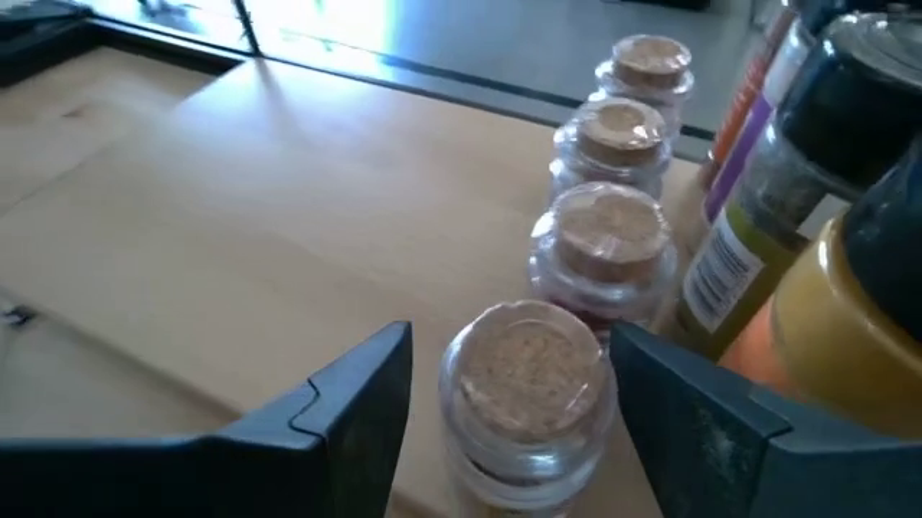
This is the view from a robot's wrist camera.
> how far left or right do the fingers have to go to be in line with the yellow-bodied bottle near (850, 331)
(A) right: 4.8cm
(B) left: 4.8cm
A
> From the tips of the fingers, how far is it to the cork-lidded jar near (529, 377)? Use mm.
17mm
